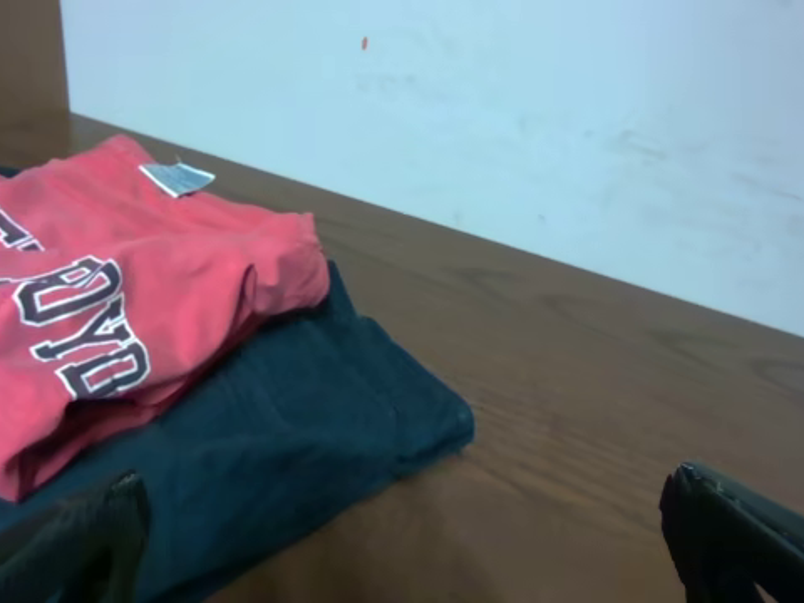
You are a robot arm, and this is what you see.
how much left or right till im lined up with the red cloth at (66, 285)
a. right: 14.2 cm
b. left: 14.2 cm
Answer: b
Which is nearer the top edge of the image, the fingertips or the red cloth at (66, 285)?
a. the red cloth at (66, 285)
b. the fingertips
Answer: a
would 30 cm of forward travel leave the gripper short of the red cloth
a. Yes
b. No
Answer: b
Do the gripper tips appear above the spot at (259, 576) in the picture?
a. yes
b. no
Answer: a
